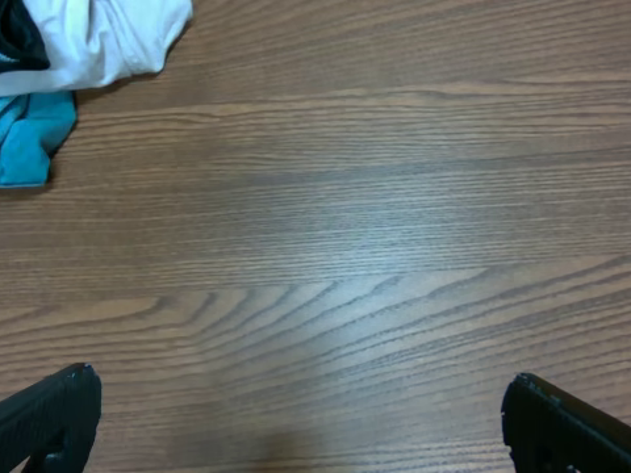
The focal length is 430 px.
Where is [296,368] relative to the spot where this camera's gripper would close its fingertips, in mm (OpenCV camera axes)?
(-11, 62, 215)

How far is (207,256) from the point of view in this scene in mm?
330

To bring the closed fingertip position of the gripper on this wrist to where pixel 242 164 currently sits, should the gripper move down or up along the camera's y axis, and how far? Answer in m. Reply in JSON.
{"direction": "up", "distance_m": 0.093}

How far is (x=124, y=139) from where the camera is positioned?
1.159ft

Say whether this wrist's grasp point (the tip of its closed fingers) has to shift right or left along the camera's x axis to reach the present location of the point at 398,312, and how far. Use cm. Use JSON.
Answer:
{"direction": "right", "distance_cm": 6.6}

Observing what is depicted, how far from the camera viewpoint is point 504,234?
338mm

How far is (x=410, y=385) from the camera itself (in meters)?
0.309

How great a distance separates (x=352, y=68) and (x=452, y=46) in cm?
9.2

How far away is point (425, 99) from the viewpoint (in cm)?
36.7

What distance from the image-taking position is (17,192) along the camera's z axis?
340mm

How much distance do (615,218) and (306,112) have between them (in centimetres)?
26.3

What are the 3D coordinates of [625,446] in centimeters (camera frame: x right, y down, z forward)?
(4.6, 3.1, 6.3)

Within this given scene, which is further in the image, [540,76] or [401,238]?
[540,76]

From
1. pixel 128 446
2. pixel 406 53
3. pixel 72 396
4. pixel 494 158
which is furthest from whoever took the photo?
pixel 406 53

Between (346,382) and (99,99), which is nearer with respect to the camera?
(346,382)

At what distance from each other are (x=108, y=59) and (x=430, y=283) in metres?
0.312

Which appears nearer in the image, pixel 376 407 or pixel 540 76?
pixel 376 407

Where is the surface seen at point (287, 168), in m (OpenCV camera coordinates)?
(-0.023, -0.055, 0.349)

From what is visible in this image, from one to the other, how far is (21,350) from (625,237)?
471 mm

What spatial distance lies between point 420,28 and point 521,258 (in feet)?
0.724

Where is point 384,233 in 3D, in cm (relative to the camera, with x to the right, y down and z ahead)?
(5.4, -0.3, 33.6)

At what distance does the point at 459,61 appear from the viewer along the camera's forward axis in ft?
1.237

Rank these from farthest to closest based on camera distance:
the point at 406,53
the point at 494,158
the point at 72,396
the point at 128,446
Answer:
the point at 406,53 → the point at 494,158 → the point at 128,446 → the point at 72,396

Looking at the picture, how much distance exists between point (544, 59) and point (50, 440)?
43.7cm

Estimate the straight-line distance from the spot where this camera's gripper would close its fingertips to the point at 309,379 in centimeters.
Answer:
22.4

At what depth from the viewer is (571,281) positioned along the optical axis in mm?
329

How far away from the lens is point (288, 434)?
0.299 meters
